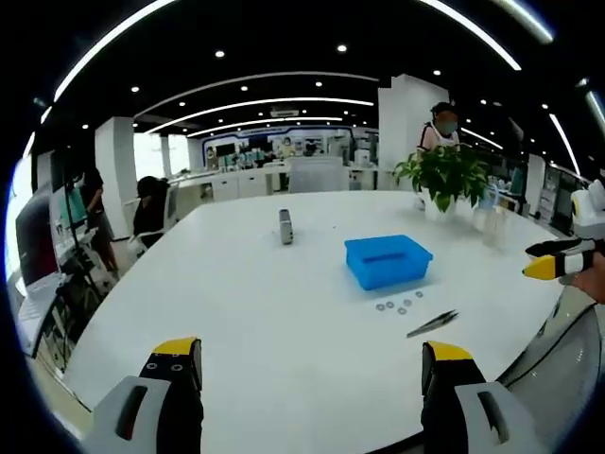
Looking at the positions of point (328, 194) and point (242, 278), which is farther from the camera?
point (328, 194)

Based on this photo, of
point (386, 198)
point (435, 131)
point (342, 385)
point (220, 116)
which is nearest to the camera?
point (342, 385)

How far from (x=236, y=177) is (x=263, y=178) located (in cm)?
36.5

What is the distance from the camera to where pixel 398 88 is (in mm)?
2280

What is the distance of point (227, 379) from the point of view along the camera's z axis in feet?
0.670

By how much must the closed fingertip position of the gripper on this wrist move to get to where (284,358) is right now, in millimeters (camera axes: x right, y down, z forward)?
(-45, 98, 127)

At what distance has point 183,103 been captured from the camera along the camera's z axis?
2.582 metres

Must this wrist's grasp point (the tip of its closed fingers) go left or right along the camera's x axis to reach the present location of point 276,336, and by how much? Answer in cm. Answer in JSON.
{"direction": "left", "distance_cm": 6.1}

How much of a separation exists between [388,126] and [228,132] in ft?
13.975

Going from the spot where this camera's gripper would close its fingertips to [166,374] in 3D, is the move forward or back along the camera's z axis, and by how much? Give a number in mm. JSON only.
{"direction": "back", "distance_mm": 59}

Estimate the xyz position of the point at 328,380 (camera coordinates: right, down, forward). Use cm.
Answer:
(1.8, 17.1, 21.1)

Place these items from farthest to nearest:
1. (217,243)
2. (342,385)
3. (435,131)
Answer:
(435,131) → (217,243) → (342,385)

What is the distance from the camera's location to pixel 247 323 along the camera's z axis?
299 millimetres

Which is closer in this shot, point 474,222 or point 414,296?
point 414,296

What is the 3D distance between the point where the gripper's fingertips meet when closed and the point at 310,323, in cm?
20.0

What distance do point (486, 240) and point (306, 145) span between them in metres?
5.127

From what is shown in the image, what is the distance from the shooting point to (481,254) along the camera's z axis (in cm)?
46.0

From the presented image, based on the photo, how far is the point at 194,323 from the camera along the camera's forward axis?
288 mm

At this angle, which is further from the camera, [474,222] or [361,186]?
[361,186]

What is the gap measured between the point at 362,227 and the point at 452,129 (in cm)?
133.2

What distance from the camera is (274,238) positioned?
587 millimetres

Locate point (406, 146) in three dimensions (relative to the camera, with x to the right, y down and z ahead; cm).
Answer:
(143.7, -153.9, 257.6)

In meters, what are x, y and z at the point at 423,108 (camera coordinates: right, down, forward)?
(1.682, -2.121, 2.200)

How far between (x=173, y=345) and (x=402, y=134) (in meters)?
3.488

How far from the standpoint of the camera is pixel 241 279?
0.408 meters

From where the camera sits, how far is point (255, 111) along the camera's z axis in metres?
4.454

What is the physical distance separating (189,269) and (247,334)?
11.06 inches
